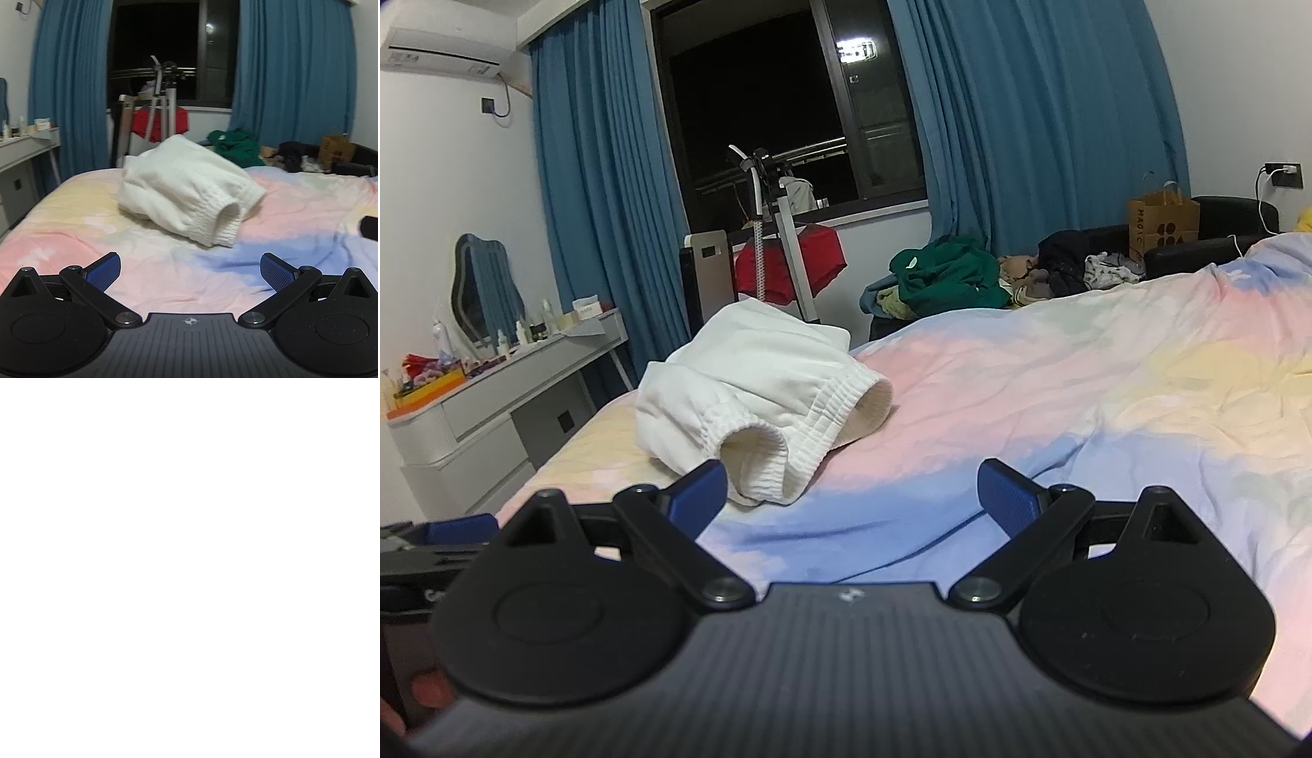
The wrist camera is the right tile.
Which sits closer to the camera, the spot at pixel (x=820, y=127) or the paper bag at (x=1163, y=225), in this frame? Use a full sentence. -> Of the spot at pixel (x=820, y=127) and the paper bag at (x=1163, y=225), the one in front from the camera's view is the paper bag at (x=1163, y=225).
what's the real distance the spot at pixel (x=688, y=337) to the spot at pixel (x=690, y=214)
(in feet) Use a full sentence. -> The 3D distance between the spot at pixel (x=688, y=337) and the spot at pixel (x=690, y=214) comes to 2.0 feet.
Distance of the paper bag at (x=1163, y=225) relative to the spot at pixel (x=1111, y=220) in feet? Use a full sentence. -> Going straight from the spot at pixel (x=1111, y=220) to the paper bag at (x=1163, y=225) covers 0.9 feet.
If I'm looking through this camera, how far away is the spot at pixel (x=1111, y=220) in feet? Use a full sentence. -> Looking through the camera, the spot at pixel (x=1111, y=220) is about 4.9 feet away.
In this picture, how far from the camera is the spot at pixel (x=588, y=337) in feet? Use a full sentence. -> Judging by eye, the spot at pixel (x=588, y=337) is 5.4 feet from the camera.
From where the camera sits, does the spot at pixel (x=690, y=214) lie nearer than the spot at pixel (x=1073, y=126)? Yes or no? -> No.
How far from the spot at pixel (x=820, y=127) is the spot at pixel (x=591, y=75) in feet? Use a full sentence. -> The spot at pixel (x=591, y=75) and the spot at pixel (x=820, y=127) sit about 4.2 feet from each other.
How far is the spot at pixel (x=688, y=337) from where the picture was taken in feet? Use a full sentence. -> Relative to the camera, the spot at pixel (x=688, y=337) sits at a depth of 6.4 feet.
